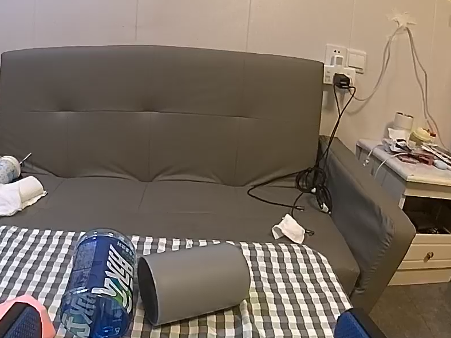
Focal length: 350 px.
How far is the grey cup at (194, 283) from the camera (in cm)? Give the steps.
Real size ≈ 7.0 cm
Edges: (188, 248), (200, 316)
Size in the image = √((200 - 188)² + (316 - 248)²) = 69 px
Depth = focal length · real size / size in the image = 350 · 7.0 / 69 = 35.5 cm
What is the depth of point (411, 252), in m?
1.13
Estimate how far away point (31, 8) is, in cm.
109.3
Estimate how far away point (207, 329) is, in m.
0.35
